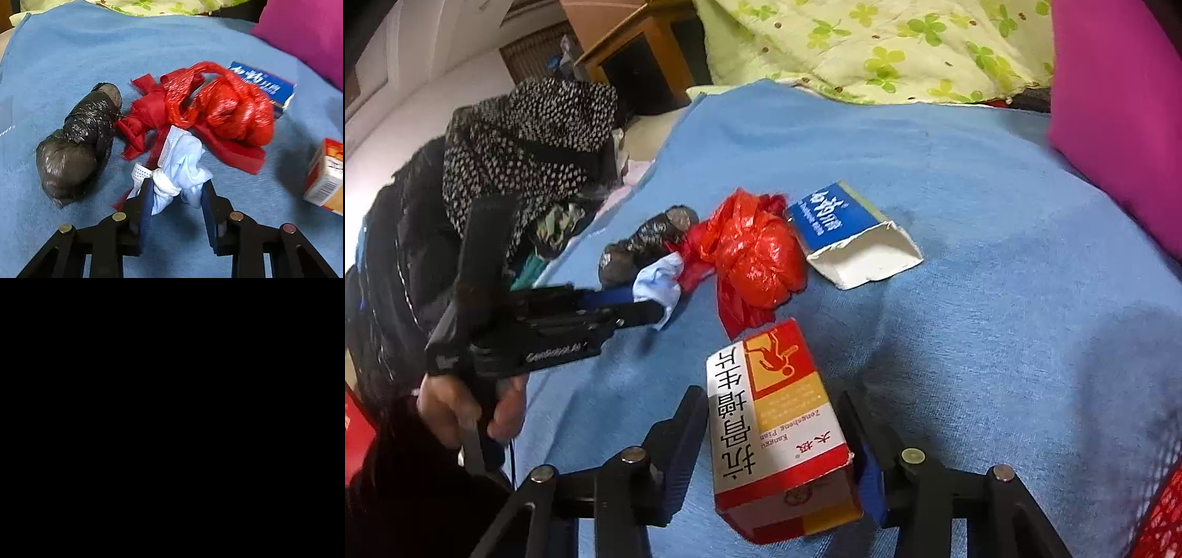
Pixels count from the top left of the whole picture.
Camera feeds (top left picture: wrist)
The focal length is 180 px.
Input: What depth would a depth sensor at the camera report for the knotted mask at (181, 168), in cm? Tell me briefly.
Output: Roughly 11.1 centimeters.
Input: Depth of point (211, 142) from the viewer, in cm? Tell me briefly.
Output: Close to 16.5 centimeters.
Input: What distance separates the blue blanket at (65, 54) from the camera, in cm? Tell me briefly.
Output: 28.9 centimeters or so.
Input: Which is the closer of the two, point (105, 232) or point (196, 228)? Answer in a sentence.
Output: The closer one is point (105, 232).
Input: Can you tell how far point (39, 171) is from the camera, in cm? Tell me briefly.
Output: Depth: 10.9 centimeters.
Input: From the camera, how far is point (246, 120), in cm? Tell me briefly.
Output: Looks like 14.4 centimeters.
